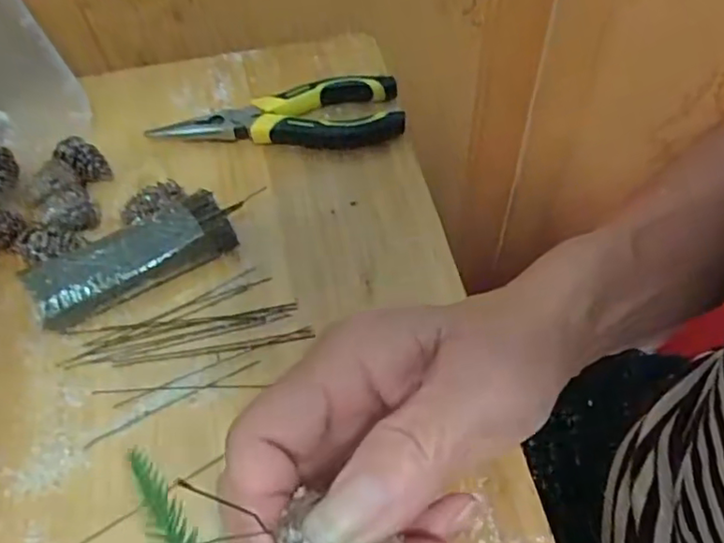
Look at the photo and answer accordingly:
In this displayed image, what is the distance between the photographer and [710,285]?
258mm

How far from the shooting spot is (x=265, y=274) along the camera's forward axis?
33.7cm

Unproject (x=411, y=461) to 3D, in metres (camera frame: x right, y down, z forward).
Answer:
(0.013, 0.048, 0.153)

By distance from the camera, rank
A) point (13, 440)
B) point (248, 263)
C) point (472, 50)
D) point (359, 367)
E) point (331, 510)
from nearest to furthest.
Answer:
point (331, 510), point (359, 367), point (13, 440), point (248, 263), point (472, 50)

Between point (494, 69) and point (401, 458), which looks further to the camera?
point (494, 69)

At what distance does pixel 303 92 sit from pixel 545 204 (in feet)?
1.559

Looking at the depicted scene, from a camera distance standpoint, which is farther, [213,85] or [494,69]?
[494,69]

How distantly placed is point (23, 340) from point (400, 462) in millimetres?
252

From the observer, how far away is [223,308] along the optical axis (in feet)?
1.072

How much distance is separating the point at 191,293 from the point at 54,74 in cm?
17.6

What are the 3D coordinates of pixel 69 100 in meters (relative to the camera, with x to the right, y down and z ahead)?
(-0.189, -0.111, 0.399)

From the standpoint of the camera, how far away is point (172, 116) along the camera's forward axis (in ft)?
1.366

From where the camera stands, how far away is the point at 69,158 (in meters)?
0.373

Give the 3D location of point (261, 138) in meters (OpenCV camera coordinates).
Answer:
(-0.064, -0.085, 0.389)

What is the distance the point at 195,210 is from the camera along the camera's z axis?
333mm

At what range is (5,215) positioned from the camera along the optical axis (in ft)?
1.136

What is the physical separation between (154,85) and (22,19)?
0.292 feet

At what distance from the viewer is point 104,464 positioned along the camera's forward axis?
282 mm

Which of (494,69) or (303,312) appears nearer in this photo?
(303,312)

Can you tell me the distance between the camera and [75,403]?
0.300 meters

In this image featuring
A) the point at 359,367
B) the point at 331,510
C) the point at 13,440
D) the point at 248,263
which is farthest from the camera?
the point at 248,263

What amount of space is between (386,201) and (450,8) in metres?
0.252

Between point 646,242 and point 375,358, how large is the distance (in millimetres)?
141
